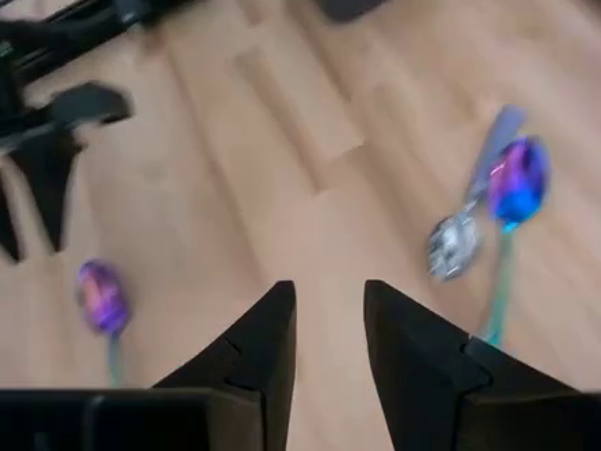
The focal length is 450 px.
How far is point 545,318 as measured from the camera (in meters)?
0.318

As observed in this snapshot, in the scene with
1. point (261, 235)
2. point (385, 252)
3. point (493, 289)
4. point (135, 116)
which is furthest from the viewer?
point (135, 116)

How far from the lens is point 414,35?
44.3 centimetres

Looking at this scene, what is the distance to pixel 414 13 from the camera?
45.4cm

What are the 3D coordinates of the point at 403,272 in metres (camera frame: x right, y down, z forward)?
(0.081, 0.037, 0.354)

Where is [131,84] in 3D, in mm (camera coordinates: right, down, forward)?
(-196, -164, 511)

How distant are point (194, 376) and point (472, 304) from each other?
30.9 centimetres

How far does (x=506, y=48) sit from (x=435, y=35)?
0.068 m

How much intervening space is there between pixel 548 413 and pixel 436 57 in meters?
0.435

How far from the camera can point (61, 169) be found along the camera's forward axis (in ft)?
1.007

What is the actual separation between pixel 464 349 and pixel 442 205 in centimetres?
31.2

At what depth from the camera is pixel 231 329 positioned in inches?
3.04

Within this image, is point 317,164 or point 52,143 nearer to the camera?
point 52,143

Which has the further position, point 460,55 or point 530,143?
point 460,55

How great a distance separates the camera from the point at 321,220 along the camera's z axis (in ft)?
1.272

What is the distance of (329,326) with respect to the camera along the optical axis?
350 mm

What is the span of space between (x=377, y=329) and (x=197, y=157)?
1.252 feet

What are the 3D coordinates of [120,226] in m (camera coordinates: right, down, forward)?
(-0.177, 0.001, 0.434)

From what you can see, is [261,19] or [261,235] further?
[261,19]

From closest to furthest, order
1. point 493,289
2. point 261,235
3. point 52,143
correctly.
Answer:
point 52,143 < point 493,289 < point 261,235

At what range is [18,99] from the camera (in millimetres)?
286

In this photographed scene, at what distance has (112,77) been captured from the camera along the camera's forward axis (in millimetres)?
522

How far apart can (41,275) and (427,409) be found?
45.4 cm
